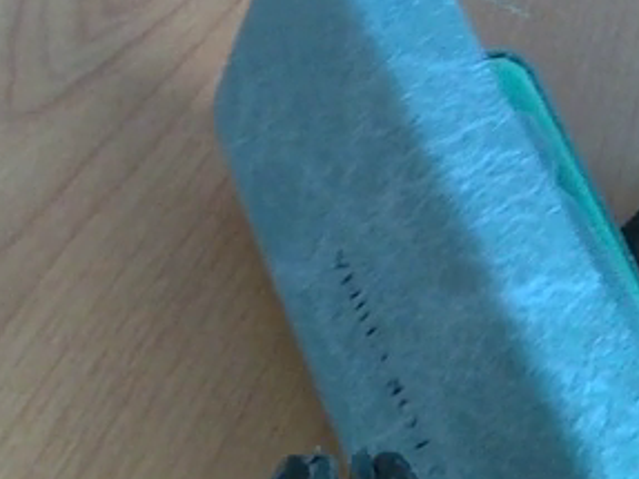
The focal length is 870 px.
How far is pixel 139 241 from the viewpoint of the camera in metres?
0.18

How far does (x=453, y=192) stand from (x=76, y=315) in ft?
0.30

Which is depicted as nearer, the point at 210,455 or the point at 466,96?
the point at 466,96

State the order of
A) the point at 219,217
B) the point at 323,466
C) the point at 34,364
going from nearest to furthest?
the point at 323,466 < the point at 34,364 < the point at 219,217

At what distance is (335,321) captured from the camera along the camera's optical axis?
0.14m

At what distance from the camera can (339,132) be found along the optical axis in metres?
0.13

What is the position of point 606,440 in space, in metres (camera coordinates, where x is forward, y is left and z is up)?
(0.099, -0.032, -0.022)

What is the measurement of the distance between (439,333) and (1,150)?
108mm

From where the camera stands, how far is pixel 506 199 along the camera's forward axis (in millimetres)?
108

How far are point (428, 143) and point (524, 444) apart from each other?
38 millimetres

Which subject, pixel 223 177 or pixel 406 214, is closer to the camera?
pixel 406 214

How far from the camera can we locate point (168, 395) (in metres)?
0.17

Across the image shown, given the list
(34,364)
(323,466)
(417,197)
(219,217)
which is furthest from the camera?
(219,217)

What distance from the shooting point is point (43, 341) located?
0.17 metres

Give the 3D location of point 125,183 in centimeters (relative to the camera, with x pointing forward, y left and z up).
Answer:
(18.6, 4.1, 1.2)

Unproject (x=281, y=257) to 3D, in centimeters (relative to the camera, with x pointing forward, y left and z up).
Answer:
(15.4, 0.7, -0.3)

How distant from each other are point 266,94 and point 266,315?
5.6cm

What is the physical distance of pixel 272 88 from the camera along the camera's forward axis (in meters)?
0.14

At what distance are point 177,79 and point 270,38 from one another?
65 mm

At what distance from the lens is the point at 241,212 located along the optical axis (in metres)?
0.19

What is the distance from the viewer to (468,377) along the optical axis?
11.2 cm
